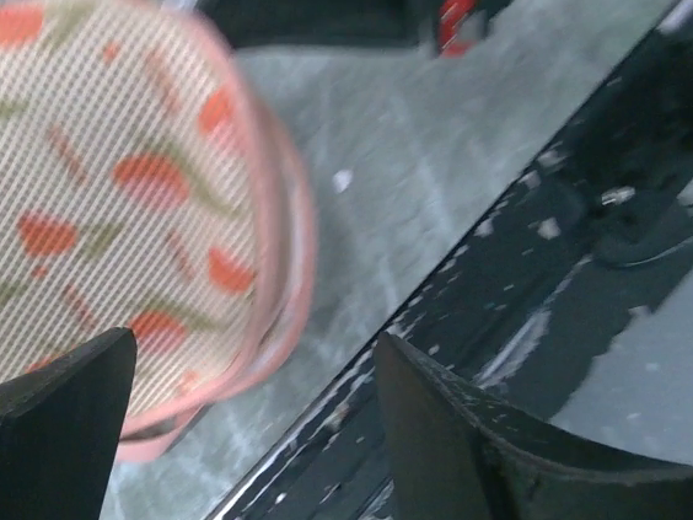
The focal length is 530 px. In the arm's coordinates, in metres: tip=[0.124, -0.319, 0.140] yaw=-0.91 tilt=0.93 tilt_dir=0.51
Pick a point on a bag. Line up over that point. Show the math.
Bag: at (33, 189)
Where the gripper would land: (230, 326)
Offset right in the image: about -0.075 m
Offset up in the image: about 0.051 m
Image right, in the arm's axes = (cos(yaw), sin(yaw)) = (cos(-0.91), sin(-0.91)) = (0.614, -0.790)
Image up, in the arm's axes = (-sin(yaw), cos(yaw)) = (0.790, 0.614)
Move = offset right * image right + offset up * image up = -0.075 * (0.614, -0.790) + 0.051 * (0.790, 0.614) = (-0.006, 0.091) m
Target = tip + move = (0.124, -0.319) + (-0.006, 0.091) = (0.118, -0.228) m
Length of the move = sqrt((-0.006)^2 + 0.091^2) = 0.091 m
Lined up already (within 0.02 m)? 0.091 >= 0.02, so no
